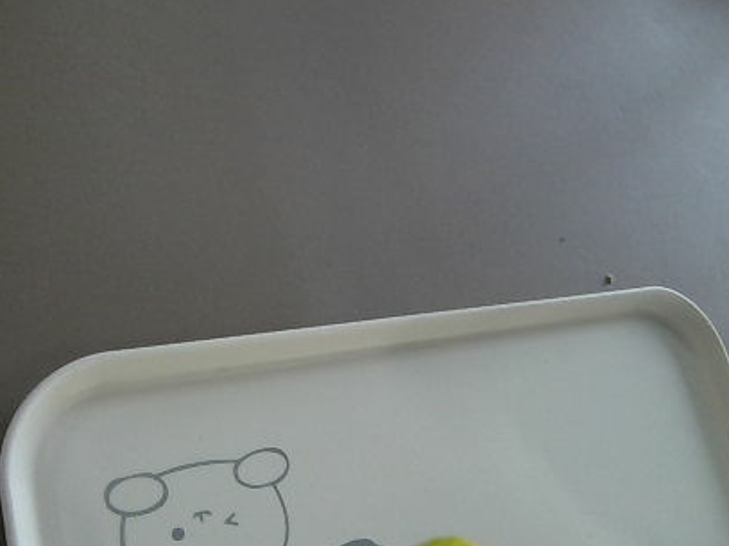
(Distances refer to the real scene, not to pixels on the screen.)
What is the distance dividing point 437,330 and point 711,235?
7.47 inches

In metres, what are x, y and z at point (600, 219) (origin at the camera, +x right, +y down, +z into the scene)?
(0.110, -0.025, 0.396)

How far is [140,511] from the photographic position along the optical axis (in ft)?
0.802

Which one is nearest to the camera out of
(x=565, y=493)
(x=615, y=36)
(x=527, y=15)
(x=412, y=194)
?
(x=565, y=493)

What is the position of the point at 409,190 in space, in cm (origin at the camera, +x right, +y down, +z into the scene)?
(1.8, -3.4, 34.6)

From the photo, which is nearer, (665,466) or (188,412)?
(188,412)

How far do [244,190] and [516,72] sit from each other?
6.54 inches

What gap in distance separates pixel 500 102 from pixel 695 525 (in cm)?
20.5

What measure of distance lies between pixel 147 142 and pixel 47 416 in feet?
0.351

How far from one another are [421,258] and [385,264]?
1.8 cm

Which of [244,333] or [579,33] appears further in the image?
[579,33]

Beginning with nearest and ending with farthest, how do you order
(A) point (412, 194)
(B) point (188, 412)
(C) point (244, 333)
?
(B) point (188, 412) < (C) point (244, 333) < (A) point (412, 194)

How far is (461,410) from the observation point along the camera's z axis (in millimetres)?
315

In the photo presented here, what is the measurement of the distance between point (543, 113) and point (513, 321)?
0.118 m

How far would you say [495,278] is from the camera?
35.0cm

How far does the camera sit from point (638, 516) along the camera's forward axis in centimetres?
33.5

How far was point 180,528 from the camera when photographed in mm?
248

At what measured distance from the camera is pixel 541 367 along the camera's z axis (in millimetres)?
341

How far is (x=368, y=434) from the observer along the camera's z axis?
29.2cm

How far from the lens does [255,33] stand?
34.0 cm

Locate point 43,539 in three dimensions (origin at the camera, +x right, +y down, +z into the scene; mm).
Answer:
(-90, 75, 227)

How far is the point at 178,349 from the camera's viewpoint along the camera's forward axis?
0.859 ft

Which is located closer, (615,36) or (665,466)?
(665,466)
